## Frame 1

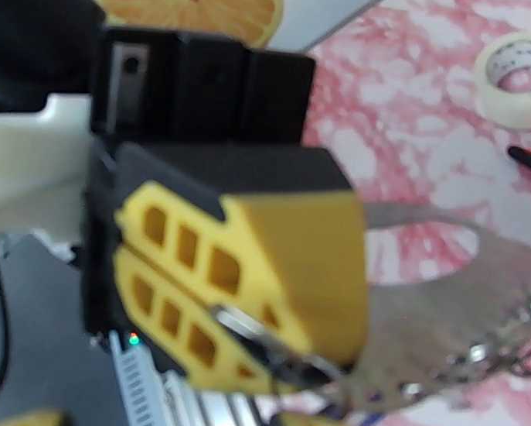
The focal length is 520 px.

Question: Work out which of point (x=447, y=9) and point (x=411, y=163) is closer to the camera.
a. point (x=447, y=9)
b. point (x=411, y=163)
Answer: b

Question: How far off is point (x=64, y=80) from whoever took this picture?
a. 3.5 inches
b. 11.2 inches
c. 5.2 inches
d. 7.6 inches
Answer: d

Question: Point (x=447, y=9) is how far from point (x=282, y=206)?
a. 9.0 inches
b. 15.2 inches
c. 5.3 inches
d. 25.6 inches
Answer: d

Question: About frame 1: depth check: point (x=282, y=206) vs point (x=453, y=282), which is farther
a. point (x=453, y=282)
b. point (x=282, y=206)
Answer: a

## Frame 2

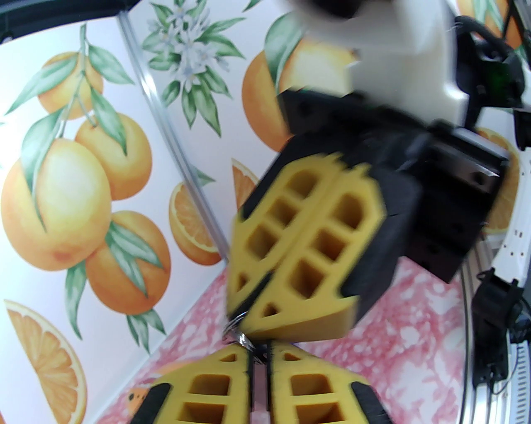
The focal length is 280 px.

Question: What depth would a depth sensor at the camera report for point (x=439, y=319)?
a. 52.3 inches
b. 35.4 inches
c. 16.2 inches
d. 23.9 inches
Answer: c

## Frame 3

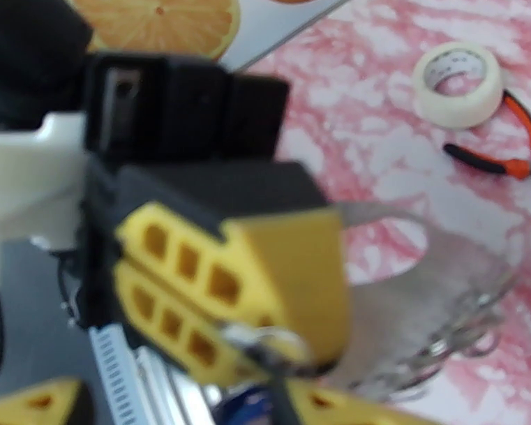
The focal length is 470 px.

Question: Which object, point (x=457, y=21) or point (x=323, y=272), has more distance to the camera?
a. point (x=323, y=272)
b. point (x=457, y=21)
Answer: b

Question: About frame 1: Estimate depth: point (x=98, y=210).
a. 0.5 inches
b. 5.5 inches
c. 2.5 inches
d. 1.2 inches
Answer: b

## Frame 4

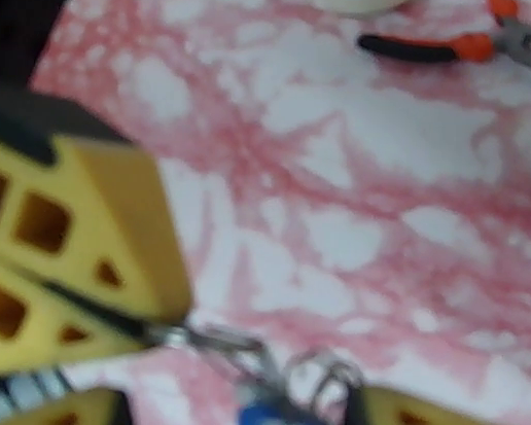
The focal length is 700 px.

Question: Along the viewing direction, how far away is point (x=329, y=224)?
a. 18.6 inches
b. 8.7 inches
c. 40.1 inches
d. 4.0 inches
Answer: a

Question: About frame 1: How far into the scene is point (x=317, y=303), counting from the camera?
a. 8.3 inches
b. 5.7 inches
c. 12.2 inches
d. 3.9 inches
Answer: d

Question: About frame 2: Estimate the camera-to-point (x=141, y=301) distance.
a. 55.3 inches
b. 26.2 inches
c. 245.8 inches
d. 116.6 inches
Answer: b

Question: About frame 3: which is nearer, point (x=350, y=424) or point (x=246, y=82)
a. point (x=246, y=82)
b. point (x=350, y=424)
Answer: b

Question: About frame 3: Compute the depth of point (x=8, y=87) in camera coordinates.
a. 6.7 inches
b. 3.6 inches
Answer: a

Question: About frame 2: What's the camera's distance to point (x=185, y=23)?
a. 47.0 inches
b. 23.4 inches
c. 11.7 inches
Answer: b

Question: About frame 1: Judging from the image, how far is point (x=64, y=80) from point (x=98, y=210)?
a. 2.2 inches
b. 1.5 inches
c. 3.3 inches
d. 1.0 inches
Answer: c

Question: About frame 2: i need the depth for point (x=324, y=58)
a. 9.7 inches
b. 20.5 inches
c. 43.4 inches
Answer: b

